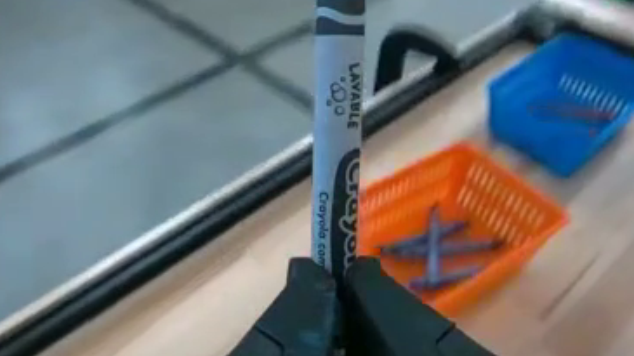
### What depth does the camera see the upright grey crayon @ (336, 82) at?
I'd estimate 9 centimeters.

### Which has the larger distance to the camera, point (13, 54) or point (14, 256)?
Point (13, 54), I'd say.

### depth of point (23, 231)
Roughly 164 centimeters.

